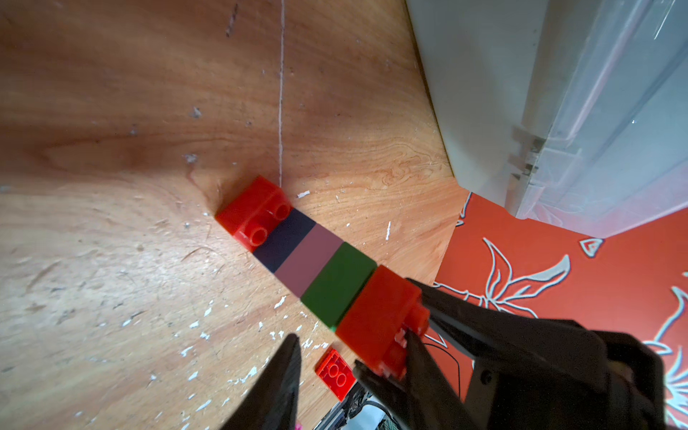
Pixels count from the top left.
Q: How far do I need to slide sideways to line up with the top red brick near (375, 316) in metres? No need to be exact.
A: Right by 0.01 meters
Q: wrist view, how much up or down to line the jaws with the top red brick near (375, 316) in metres? No need to be exact.
A: Up by 0.01 meters
